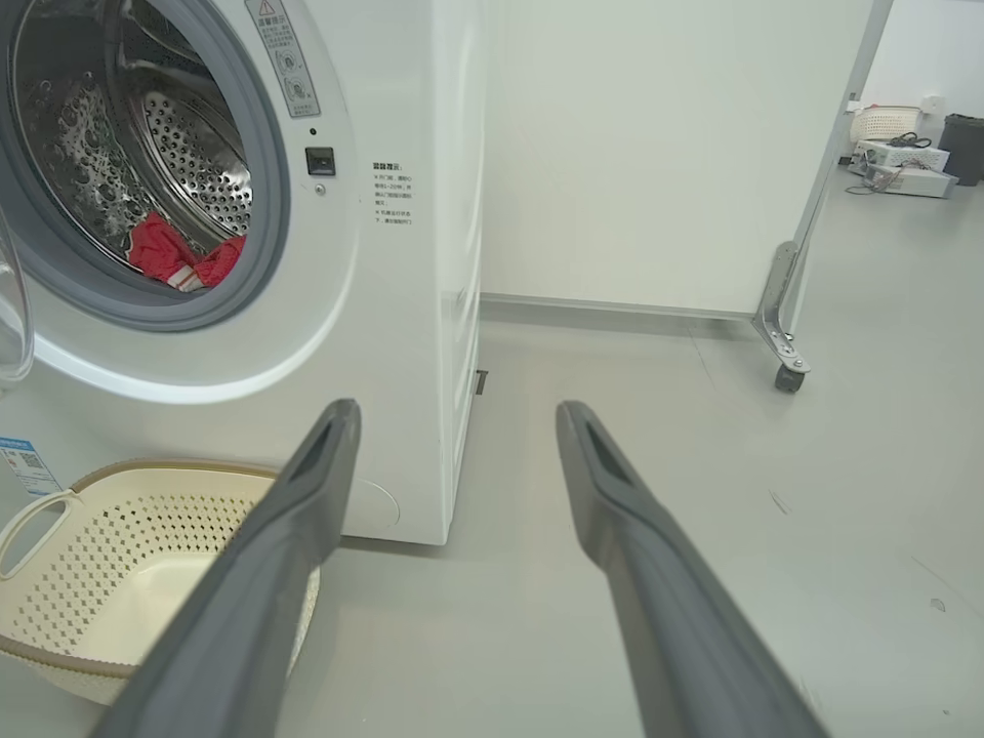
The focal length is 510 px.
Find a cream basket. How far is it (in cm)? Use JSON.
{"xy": [121, 555], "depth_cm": 54.7}
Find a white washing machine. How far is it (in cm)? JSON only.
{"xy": [398, 309], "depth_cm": 40.8}
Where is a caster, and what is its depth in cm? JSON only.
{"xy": [784, 375], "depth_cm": 86.1}
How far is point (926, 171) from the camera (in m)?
2.067
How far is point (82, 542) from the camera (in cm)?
50.6
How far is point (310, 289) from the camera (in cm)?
42.7
